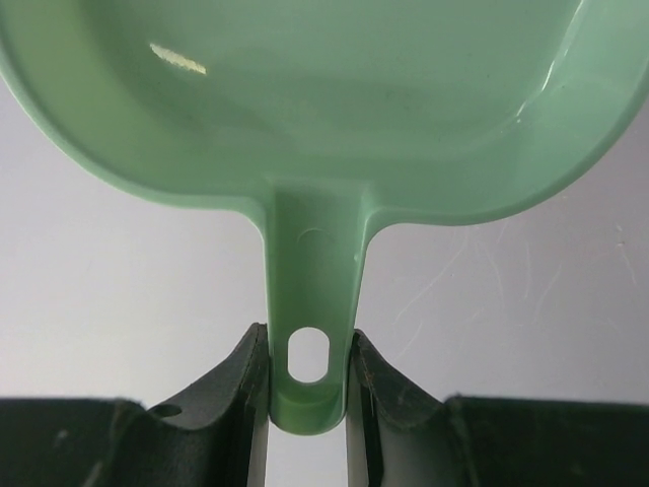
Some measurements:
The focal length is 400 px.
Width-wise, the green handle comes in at 0.023 m.
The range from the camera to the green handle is 0.098 m.
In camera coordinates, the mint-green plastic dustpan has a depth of 0.093 m.
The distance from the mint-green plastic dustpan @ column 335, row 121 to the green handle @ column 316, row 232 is 0.027 m.
